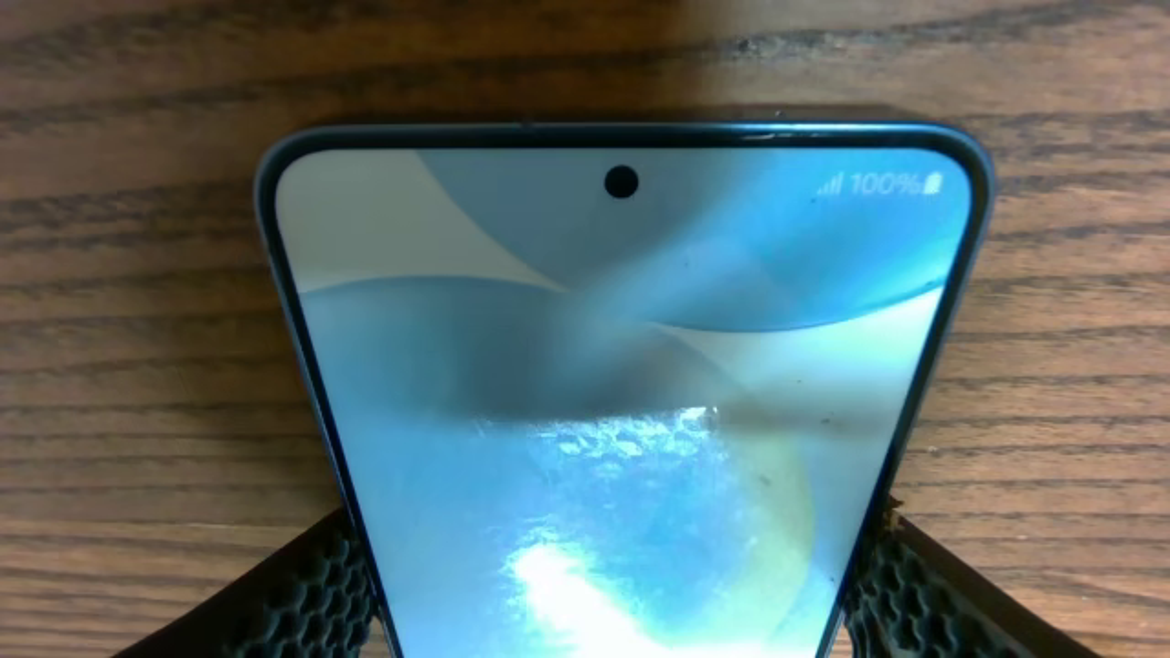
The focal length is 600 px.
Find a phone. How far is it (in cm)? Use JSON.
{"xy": [618, 311], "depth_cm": 7.2}
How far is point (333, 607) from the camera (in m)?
0.09
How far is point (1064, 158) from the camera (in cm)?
6.8
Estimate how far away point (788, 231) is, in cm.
6.7
